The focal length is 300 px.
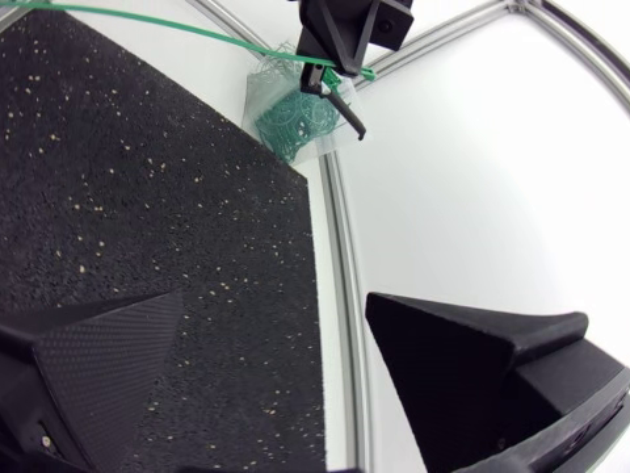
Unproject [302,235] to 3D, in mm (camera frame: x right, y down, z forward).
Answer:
(-21, -1, 517)

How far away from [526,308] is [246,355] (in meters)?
0.430

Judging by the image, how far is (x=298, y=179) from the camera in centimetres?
58.1

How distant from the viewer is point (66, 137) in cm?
20.9

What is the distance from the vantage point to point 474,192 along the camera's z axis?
514 mm

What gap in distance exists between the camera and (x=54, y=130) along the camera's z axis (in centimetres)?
19.7

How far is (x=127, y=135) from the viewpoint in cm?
27.8

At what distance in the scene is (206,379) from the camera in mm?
267

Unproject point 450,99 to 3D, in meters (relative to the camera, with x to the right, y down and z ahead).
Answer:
(0.336, -0.320, 0.611)

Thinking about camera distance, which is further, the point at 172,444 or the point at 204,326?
the point at 204,326

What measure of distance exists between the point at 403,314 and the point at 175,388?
0.818 ft

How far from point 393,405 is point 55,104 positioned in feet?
2.151

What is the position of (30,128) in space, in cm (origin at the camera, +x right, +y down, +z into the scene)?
(-26.9, -10.2, 17.3)

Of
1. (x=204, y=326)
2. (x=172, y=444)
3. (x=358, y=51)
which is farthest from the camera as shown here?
(x=204, y=326)

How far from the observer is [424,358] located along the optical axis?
6.9cm

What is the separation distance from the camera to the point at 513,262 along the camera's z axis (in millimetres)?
427

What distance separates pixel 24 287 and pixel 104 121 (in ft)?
0.665

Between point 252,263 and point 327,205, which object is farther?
point 327,205

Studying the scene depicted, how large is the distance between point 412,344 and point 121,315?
0.075m

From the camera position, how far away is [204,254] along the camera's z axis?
0.325 metres

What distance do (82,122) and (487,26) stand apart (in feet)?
3.173

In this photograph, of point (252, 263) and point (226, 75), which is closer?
point (252, 263)

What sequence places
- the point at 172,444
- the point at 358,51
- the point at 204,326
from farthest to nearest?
the point at 204,326
the point at 172,444
the point at 358,51
